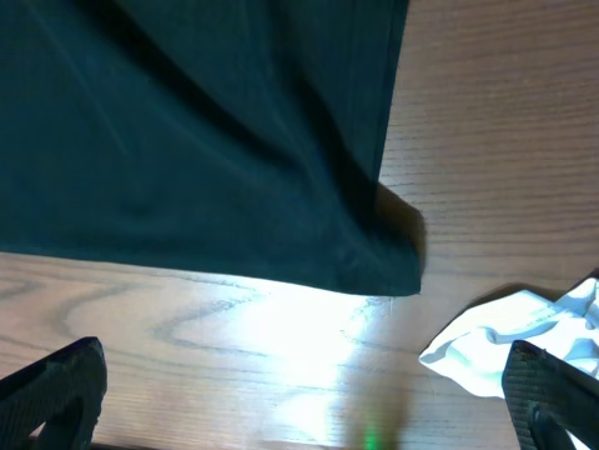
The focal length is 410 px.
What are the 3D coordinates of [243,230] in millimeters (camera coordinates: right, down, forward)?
(-36, 4, 262)

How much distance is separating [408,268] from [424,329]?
0.174ft

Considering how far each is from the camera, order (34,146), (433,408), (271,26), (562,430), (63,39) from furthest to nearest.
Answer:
(433,408), (34,146), (63,39), (271,26), (562,430)

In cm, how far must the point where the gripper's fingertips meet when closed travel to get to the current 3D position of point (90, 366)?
4.8

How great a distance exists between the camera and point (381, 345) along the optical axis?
11.29 inches

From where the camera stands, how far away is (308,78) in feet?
0.70

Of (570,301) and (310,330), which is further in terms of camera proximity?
(310,330)

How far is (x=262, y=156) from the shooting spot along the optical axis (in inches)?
9.31

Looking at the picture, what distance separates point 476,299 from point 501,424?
0.12 metres

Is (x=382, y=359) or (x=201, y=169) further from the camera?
(x=382, y=359)

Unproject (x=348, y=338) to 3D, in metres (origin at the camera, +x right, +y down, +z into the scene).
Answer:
(0.035, 0.081, 0.289)

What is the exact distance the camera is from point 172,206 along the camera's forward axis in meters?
0.26

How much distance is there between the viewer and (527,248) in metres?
0.23

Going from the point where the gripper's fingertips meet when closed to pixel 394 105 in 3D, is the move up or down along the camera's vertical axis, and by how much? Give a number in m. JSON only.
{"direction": "up", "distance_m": 0.097}

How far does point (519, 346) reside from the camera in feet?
0.29

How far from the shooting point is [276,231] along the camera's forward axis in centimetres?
25.8

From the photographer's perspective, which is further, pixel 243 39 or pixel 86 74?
pixel 86 74

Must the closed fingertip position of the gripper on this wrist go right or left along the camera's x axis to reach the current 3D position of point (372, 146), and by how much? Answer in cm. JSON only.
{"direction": "right", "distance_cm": 4.0}

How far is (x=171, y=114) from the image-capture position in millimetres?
236

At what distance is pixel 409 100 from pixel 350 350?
0.586 ft

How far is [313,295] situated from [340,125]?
0.12m

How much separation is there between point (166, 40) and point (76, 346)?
18.3 centimetres

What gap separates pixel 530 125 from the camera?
0.20 meters

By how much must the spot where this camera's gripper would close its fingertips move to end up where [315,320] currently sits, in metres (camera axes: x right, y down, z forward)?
(0.010, 0.033, 0.192)

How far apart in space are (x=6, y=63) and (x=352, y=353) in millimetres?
290

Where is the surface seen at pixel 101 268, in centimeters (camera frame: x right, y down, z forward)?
(-14.7, 3.2, 30.2)

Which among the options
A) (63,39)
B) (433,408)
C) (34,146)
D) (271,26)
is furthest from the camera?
(433,408)
